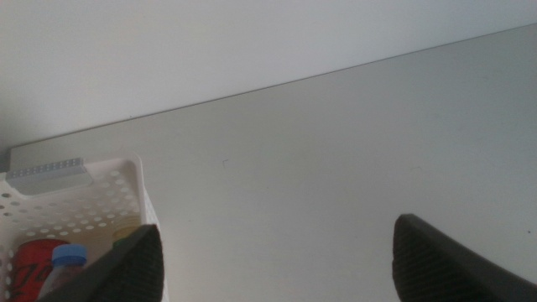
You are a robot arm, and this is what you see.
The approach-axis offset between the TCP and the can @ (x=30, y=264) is 24.2 centimetres.
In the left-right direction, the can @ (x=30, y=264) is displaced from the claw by 26.1 centimetres to the left.
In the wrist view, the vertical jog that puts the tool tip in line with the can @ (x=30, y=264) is 19.1 centimetres down.
